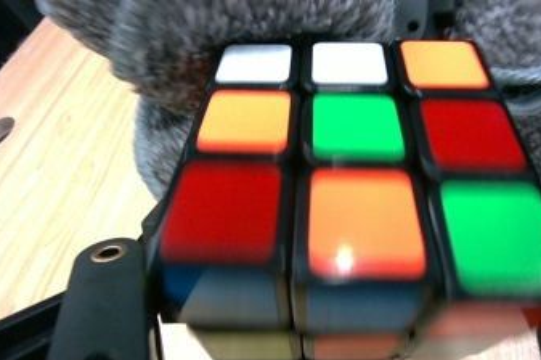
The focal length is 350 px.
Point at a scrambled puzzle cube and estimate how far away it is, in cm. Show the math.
Pixel: (363, 253)
Opposite edges: (161, 225), (539, 184)
Size in pixels = sqrt((539 - 161)^2 + (225 - 184)^2) = 380 px
True size: about 7.0 cm
Depth = focal length * true size / size in pixels = 350 * 7.0 / 380 = 6.4 cm
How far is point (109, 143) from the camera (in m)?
0.30
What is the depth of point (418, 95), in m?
0.07
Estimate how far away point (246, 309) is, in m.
0.07
